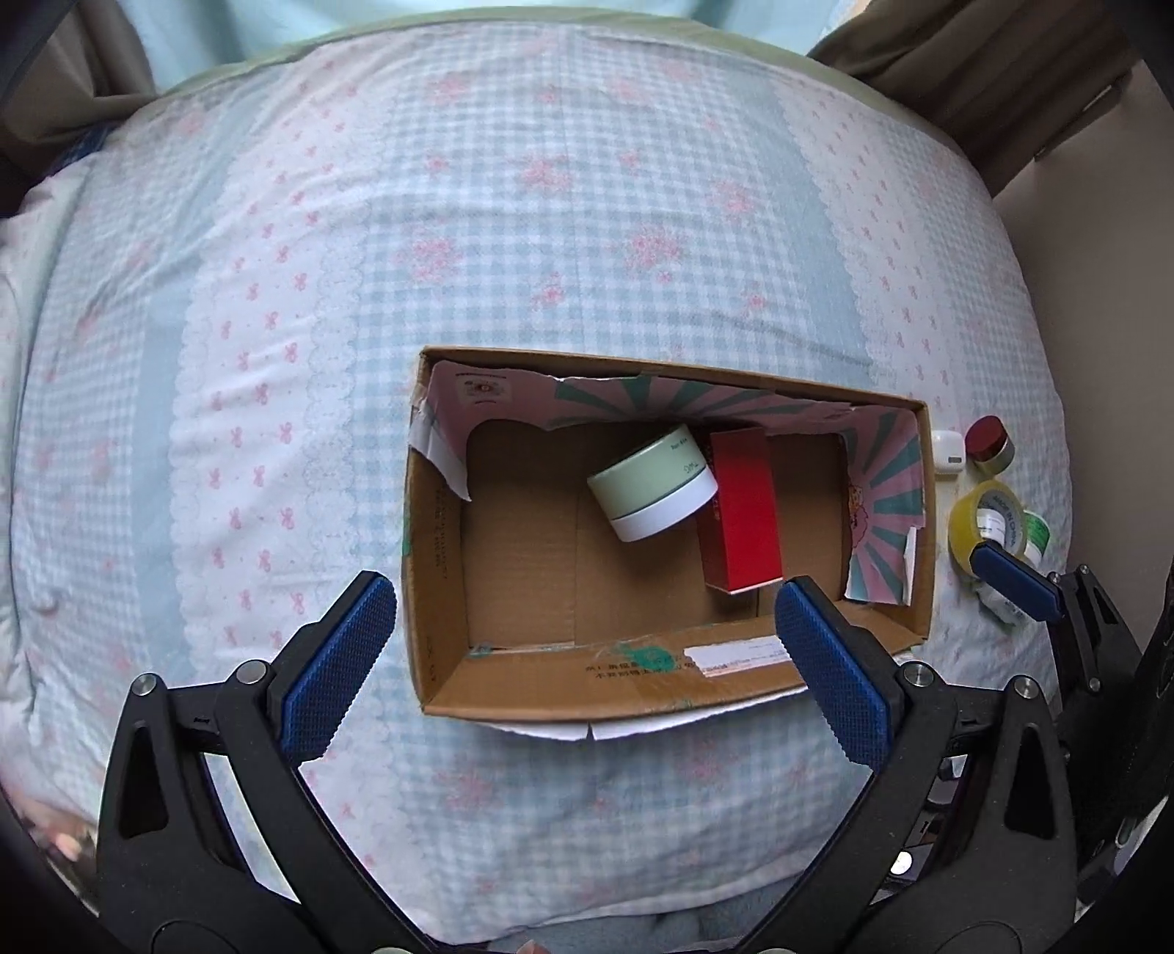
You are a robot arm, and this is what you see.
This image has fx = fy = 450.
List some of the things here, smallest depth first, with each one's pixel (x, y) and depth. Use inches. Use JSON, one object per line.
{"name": "red box", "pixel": [738, 530], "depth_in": 10.8}
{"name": "brown cardboard box", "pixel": [522, 601], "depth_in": 11.1}
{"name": "small white case", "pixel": [949, 454], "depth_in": 13.4}

